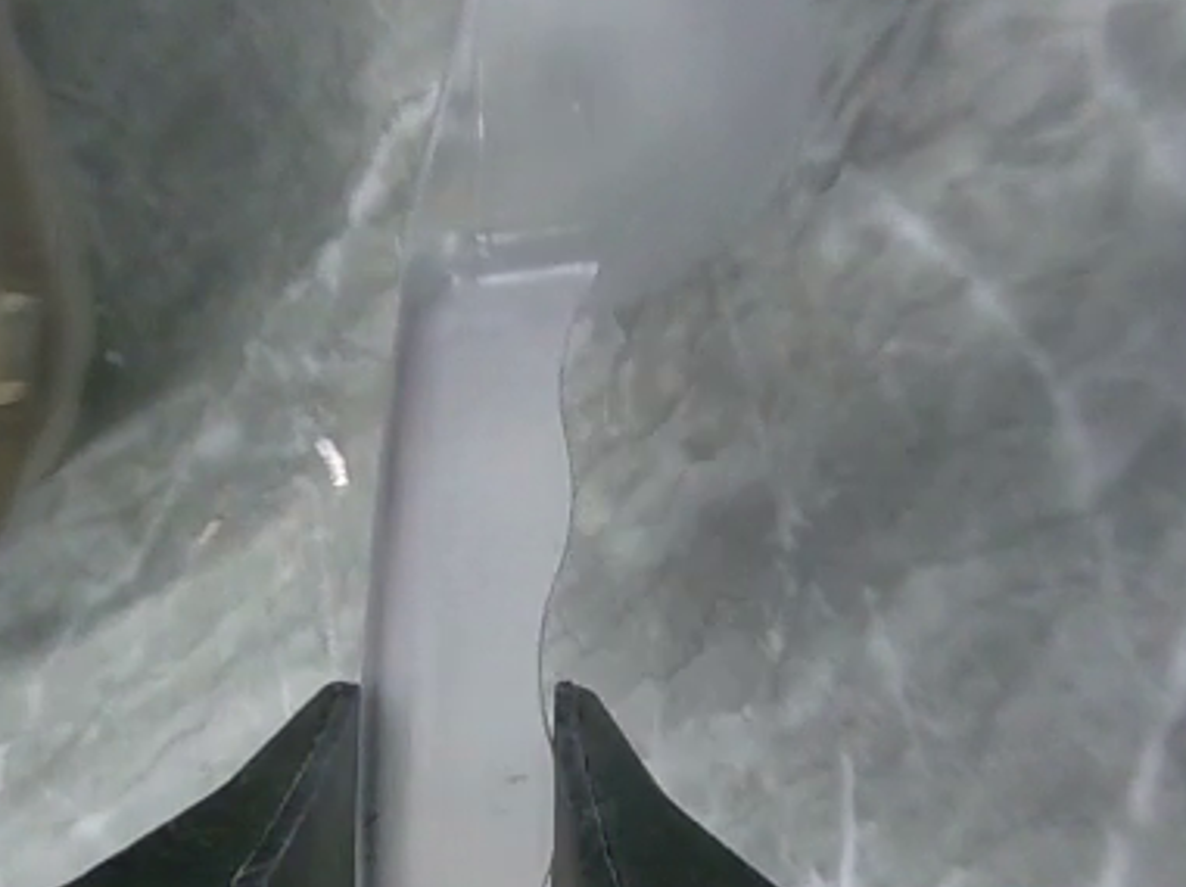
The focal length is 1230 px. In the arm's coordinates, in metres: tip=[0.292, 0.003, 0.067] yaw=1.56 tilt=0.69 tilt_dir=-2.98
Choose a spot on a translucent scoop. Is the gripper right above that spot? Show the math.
Translucent scoop: at (627, 98)
Spot straight below the gripper: (526, 606)
Gap right in the picture ≈ 0.016 m
Gap up in the picture ≈ 0.082 m
Picture right, in the arm's axes = (cos(yaw), sin(yaw)) = (cos(1.56), sin(1.56)) = (0.011, 1.000)
Picture up, in the arm's axes = (-sin(yaw), cos(yaw)) = (-1.000, 0.011)
Move = gap right × picture right + gap up × picture up = 0.016 × (0.011, 1.000) + 0.082 × (-1.000, 0.011) = (-0.082, 0.017) m
New position = tip + move = (0.292, 0.003) + (-0.082, 0.017) = (0.210, 0.020) m
Distance to move = √((-0.082)² + 0.017²) = 0.084 m
Lined up (within 0.02 m)? 0.084 ≥ 0.02, so no
